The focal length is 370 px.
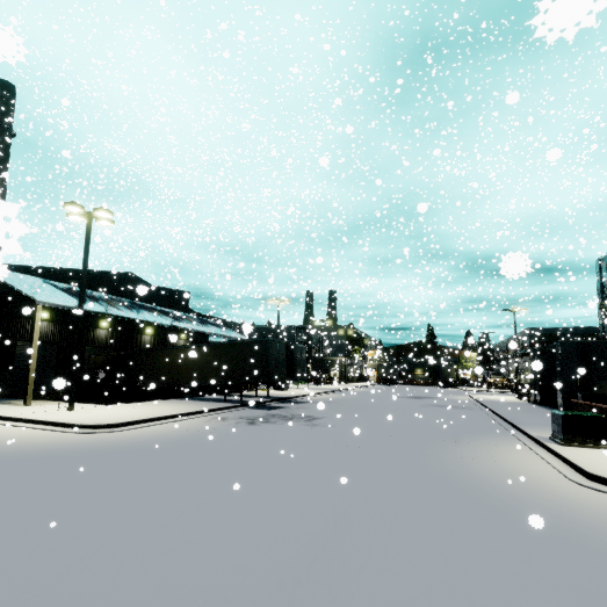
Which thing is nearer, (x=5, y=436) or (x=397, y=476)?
(x=397, y=476)

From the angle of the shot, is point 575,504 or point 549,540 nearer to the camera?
point 549,540

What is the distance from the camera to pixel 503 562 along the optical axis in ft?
16.1

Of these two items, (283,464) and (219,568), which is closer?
(219,568)

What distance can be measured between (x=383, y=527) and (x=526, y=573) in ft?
6.77

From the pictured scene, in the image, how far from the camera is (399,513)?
21.5ft

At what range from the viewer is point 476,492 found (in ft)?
25.9

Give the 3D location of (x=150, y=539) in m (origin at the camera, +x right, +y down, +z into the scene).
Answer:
(-2.26, 3.50, 5.24)

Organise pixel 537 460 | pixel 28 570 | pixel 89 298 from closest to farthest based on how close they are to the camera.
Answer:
pixel 28 570, pixel 537 460, pixel 89 298

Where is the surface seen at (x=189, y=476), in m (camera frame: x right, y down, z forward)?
(-2.67, 4.09, 8.42)

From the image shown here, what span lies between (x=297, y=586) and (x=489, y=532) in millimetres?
3589

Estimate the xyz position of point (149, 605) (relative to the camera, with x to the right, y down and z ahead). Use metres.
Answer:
(-1.65, 3.25, 3.75)

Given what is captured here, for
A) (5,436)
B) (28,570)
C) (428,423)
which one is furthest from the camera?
(428,423)

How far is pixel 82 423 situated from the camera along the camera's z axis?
545 inches

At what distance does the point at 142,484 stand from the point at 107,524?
2077 millimetres

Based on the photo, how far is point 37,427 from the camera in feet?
45.3

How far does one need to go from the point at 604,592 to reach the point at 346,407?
21974mm

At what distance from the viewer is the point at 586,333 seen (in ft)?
200

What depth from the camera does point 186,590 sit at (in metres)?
4.03

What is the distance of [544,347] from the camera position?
29652 mm

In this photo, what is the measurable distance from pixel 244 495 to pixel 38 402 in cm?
1934

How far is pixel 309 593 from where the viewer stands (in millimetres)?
4028

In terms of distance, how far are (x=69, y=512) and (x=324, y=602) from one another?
4839 millimetres
